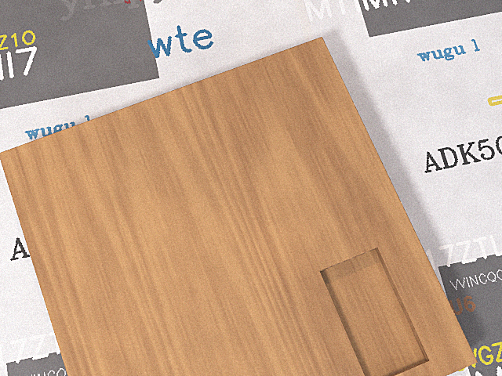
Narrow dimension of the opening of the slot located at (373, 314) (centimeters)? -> approximately 3.4 cm
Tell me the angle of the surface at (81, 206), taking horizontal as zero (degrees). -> approximately 0 deg
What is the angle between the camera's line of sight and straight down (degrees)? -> approximately 15 deg
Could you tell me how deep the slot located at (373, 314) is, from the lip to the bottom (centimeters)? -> approximately 0.7 cm
